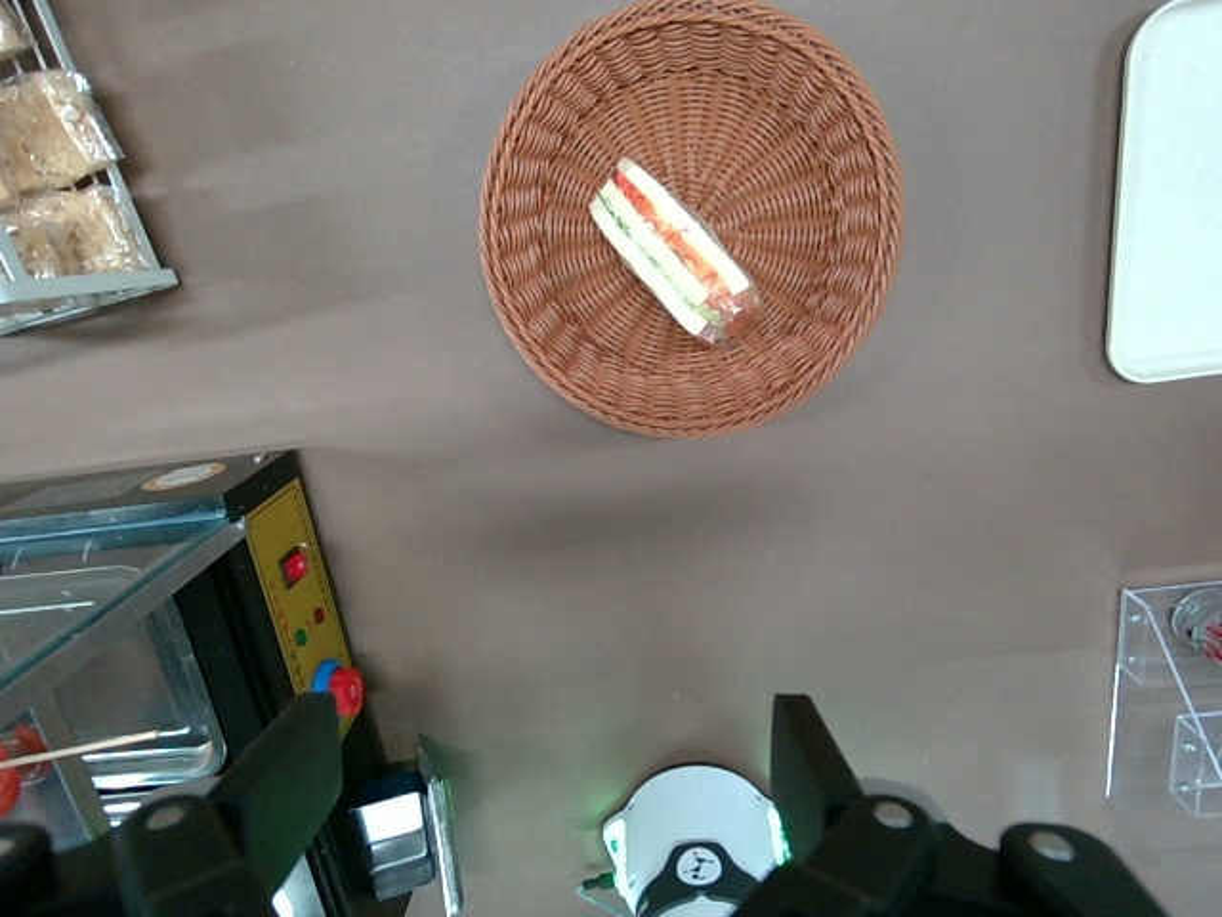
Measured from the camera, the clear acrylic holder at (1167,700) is 0.676 meters away.
